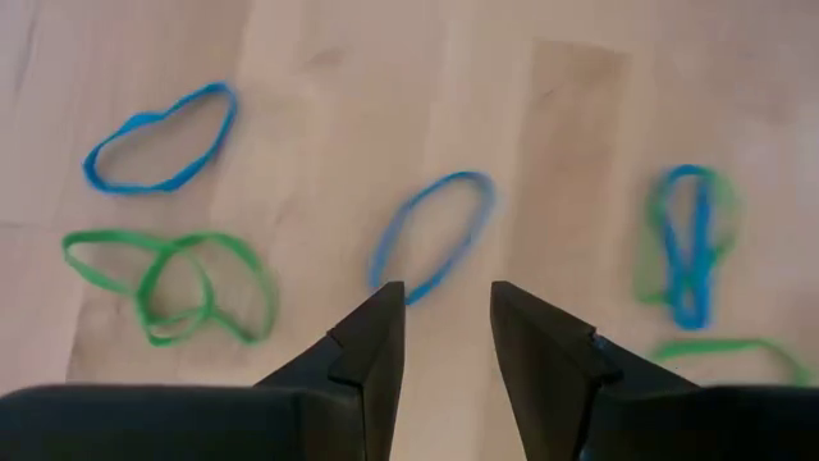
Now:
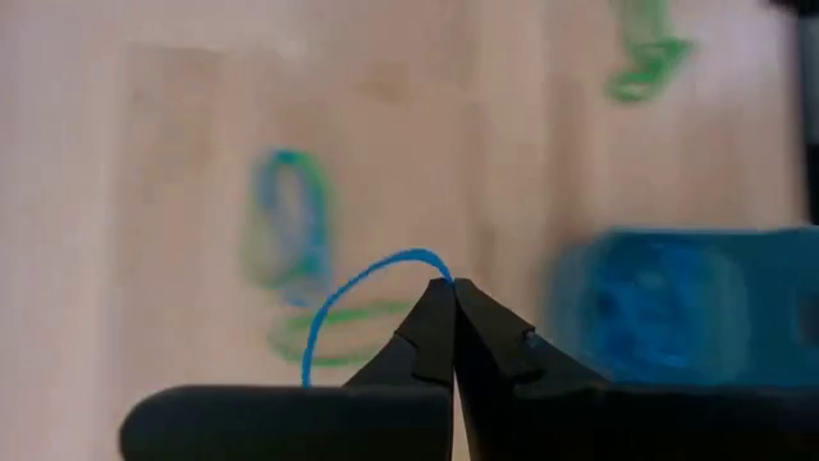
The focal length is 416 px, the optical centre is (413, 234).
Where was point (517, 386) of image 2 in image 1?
on the gripper
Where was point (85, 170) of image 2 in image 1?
[491, 158]
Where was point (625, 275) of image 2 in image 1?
out of view
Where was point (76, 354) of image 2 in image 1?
[466, 341]
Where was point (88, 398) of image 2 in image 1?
[473, 388]
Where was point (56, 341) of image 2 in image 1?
[451, 325]
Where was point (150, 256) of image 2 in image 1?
[542, 254]
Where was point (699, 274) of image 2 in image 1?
out of view
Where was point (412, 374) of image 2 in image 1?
on the gripper
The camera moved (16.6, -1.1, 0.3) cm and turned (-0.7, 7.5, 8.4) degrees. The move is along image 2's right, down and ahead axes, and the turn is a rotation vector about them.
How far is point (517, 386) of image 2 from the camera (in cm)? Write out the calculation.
Match in image 1: it moves with the camera, so can't triangulate
Depth ≈ 5.9 cm
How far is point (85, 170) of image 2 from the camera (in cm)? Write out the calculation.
Match in image 1: (491, 158)
Lens distortion: small
Without the rotation = (491, 158) rotated by (0.7, -7.5, -8.4) degrees = (424, 147)
Shift in x = 424 - 85 = 339 px
Pixels from centre = 424 - 413 = 11 px
Depth = (focal length * move right - pixels from centre * move ahead) / shift = (416 * 16.6 - 11 * 0.3) / 339 = (6905.6 - 3.3) / 339 = 6902.3 / 339 = 20.4 cm
